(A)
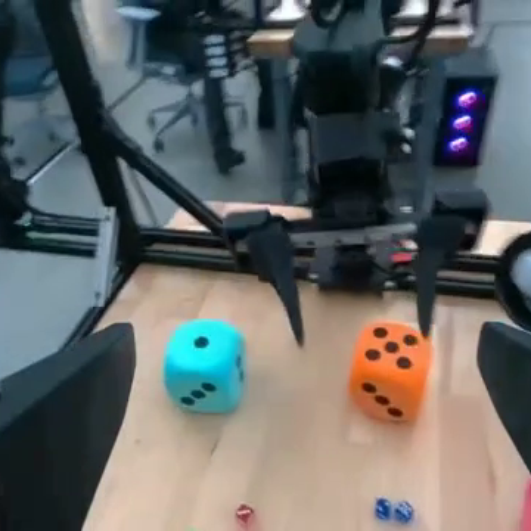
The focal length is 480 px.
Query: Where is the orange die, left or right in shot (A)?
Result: right
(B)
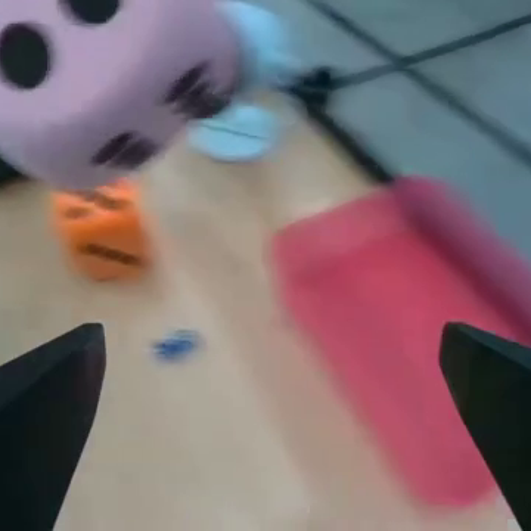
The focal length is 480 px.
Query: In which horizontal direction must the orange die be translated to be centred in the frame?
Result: right
